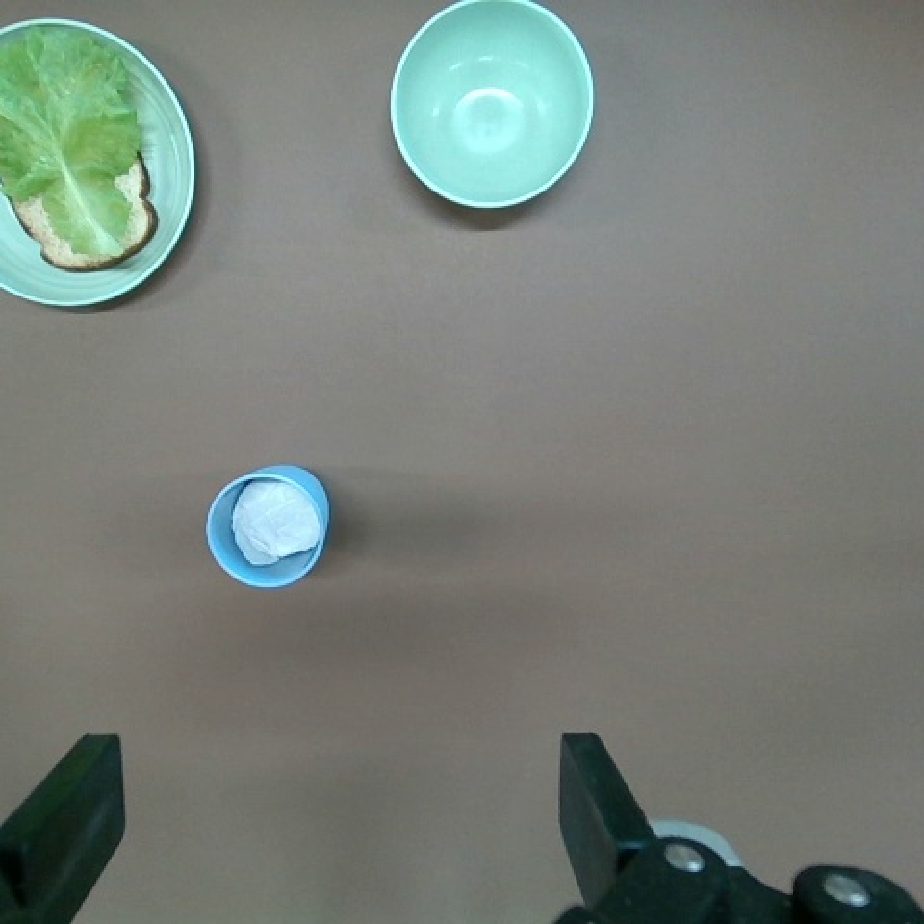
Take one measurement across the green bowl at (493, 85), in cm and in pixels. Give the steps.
Actual size ≈ 13.8 cm
Opposite edges: (391, 103), (591, 103)
Apparent size = 591 − 391 = 200 px
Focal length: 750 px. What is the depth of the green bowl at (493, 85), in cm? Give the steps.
Depth = focal length × actual size ÷ apparent size = 750 × 13.8 ÷ 200 = 51.8 cm
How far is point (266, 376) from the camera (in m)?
0.587
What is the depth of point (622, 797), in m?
0.122
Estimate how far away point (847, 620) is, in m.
0.603
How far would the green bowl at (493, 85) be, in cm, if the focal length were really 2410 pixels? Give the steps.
Depth = focal length × actual size ÷ apparent size = 2410 × 13.8 ÷ 200 = 166.3 cm
